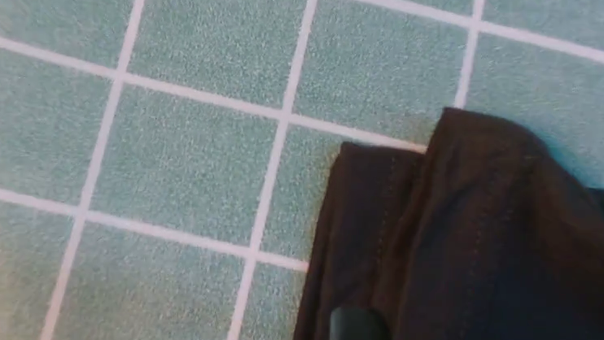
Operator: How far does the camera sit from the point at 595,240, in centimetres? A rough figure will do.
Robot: I'd say 21cm.
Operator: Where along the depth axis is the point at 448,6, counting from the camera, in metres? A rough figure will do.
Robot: The point at 448,6 sits about 0.22m away.
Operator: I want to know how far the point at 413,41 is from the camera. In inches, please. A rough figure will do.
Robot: 8in or so.
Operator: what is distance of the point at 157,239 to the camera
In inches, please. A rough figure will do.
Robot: About 8in from the camera.
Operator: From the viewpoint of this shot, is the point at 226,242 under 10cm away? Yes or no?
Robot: no
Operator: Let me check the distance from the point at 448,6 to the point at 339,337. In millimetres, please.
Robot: Around 139mm, point to point.
